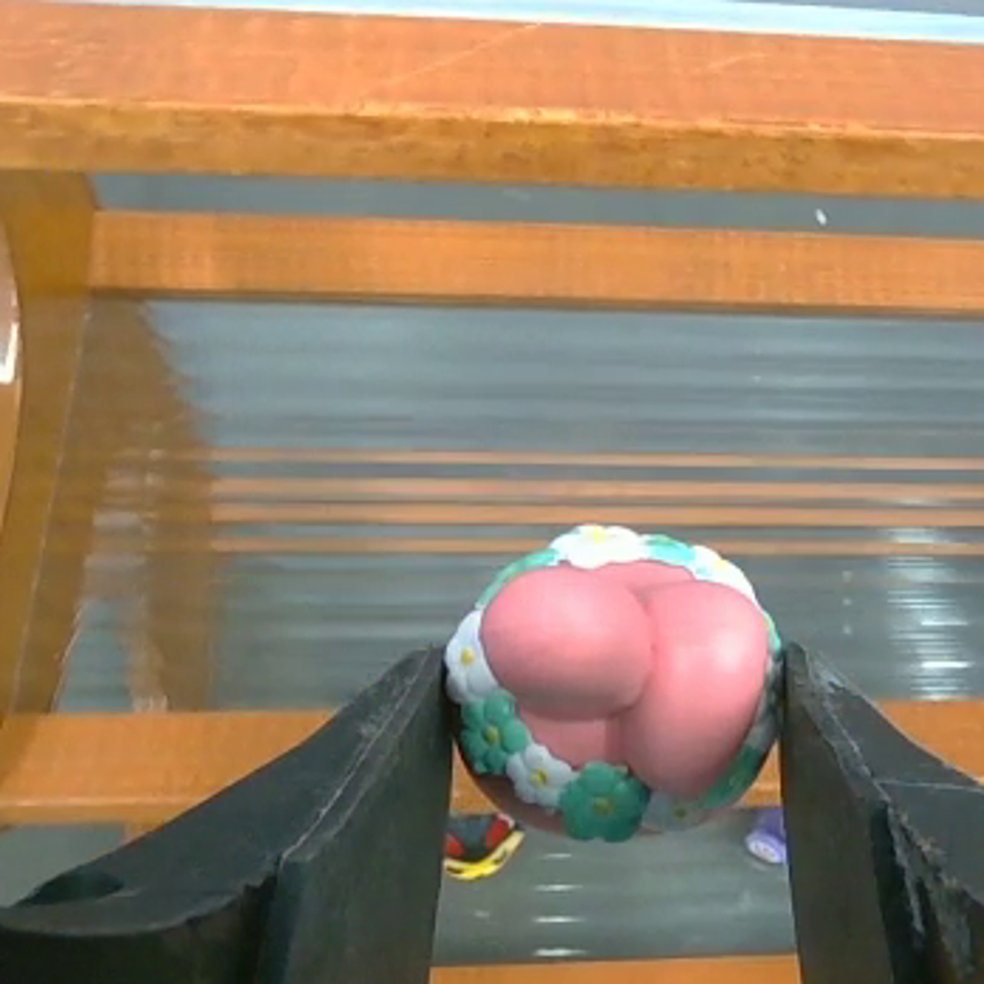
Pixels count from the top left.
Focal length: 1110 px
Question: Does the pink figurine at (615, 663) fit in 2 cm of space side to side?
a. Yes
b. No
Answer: b.

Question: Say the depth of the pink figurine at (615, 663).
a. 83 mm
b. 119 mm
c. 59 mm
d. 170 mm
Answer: b.

